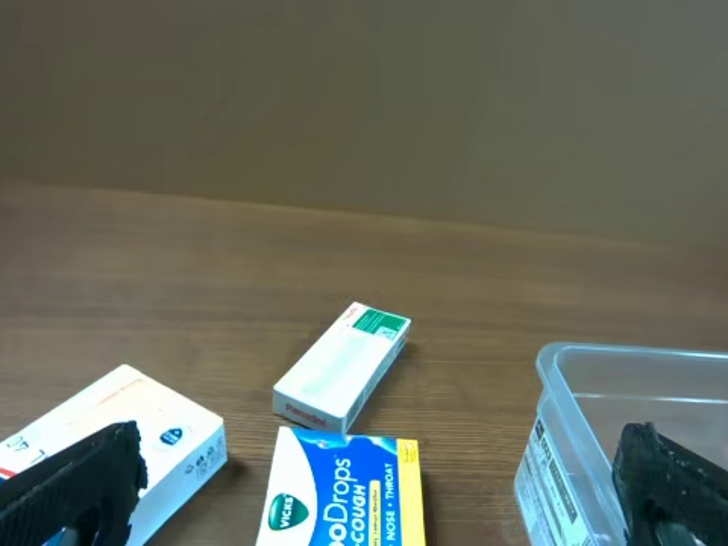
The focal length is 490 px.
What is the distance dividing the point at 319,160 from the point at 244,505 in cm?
41.2

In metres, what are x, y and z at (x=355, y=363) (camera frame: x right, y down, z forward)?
(-0.005, 0.061, 0.333)

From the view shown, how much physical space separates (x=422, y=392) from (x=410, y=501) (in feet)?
0.380

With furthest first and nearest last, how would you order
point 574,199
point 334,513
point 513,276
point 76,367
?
1. point 574,199
2. point 513,276
3. point 76,367
4. point 334,513

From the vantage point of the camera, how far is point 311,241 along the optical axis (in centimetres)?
54.0

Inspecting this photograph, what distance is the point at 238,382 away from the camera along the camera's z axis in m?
0.341

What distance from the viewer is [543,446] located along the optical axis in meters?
0.231

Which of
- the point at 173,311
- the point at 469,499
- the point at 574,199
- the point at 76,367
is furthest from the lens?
the point at 574,199

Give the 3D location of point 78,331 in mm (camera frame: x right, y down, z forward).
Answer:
(-212, 43, 372)

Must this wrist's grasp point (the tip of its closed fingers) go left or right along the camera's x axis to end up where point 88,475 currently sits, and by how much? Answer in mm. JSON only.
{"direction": "left", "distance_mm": 47}

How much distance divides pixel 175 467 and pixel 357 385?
117 millimetres

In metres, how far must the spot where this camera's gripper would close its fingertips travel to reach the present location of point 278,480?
0.168

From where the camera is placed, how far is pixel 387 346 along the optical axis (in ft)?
1.153

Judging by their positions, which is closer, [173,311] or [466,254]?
[173,311]

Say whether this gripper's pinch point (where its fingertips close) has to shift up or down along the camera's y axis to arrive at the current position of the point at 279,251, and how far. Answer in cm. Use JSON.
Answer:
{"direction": "up", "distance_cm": 5.7}

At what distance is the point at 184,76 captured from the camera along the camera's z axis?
532 millimetres

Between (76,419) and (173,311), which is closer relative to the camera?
(76,419)

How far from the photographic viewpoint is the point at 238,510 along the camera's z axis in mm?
258

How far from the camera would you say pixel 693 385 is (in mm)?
260

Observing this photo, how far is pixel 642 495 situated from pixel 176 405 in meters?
0.239

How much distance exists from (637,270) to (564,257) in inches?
3.44

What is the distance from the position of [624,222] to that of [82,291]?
0.622m

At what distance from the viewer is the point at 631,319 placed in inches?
18.81

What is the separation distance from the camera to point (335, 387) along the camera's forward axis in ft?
1.021

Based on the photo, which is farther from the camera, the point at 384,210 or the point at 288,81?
the point at 384,210

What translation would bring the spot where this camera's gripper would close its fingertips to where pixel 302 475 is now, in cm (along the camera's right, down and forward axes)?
(-3.3, 6.7, 15.2)

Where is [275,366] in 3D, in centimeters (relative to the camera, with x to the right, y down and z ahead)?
(-6.4, 6.8, 36.0)
